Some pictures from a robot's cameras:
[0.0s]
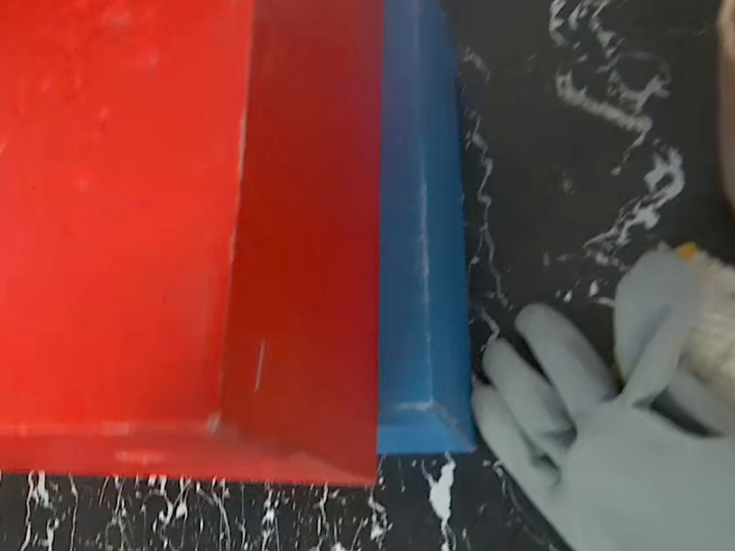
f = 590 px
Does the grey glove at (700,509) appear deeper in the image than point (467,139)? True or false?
False.
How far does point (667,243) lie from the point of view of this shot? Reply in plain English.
Depth: 34.6 cm.
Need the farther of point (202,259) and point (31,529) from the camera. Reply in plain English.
Point (31,529) is the more distant one.
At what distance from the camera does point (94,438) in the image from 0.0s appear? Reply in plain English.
About 14.7 cm from the camera.
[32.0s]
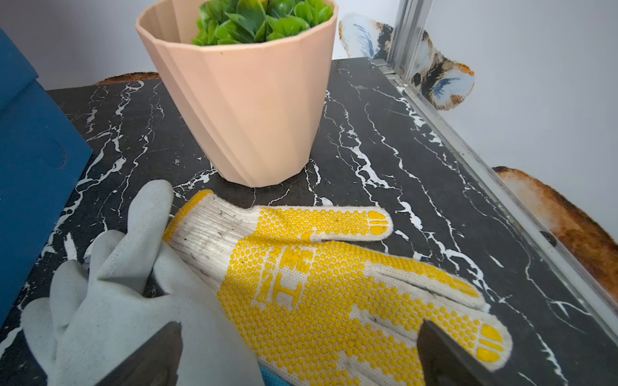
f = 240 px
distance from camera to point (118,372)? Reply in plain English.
It's 6.2 cm away.
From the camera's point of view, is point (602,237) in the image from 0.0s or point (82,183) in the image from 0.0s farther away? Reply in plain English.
It would be point (602,237) in the image from 0.0s.
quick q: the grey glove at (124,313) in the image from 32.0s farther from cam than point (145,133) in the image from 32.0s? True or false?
False.
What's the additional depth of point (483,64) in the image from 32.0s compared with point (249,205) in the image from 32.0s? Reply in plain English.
Point (483,64) in the image from 32.0s is 9.3 cm farther back.
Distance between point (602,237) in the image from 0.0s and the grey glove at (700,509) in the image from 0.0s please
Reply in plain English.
roughly 14.0 cm
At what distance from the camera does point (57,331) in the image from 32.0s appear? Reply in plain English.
Close to 13.0 cm.
